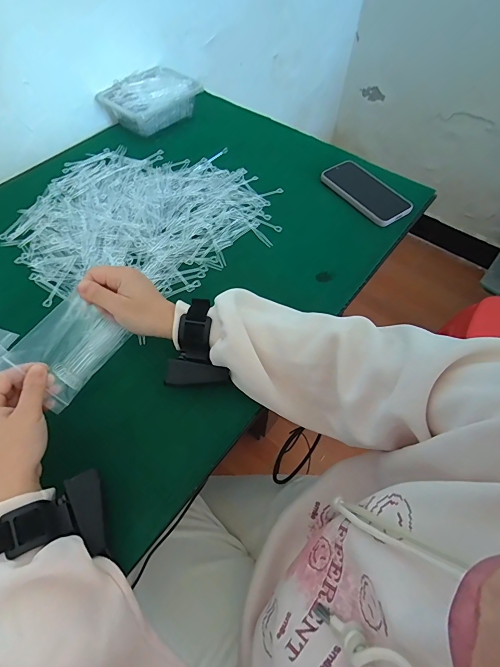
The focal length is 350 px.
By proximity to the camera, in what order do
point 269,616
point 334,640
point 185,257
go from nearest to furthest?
point 334,640
point 269,616
point 185,257

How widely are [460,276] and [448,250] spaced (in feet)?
0.430

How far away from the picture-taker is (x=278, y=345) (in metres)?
0.392

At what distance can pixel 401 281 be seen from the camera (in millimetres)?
1531

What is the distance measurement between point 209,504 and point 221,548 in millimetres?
67

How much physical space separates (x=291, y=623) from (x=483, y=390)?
0.810 ft

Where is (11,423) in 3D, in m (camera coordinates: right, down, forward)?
(-0.217, 0.082, 0.321)

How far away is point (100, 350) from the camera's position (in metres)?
0.403

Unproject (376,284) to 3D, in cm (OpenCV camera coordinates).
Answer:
(55.7, -21.5, 155.6)

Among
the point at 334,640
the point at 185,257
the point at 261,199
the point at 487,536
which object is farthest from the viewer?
the point at 261,199

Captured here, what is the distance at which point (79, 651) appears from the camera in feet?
0.840

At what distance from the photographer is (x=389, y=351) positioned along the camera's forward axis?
0.358m

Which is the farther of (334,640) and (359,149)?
(359,149)

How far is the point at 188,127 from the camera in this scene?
73.1cm

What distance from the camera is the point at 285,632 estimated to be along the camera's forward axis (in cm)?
29.3

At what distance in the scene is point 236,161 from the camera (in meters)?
0.698

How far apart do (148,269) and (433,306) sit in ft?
4.542

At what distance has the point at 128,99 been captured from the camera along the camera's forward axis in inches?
26.01

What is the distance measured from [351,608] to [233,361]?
9.06 inches

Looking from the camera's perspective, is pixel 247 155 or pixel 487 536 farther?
pixel 247 155

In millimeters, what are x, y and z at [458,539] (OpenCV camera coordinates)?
(136, 134, 230)

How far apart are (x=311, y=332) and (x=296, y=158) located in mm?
407

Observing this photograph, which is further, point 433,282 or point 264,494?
point 433,282
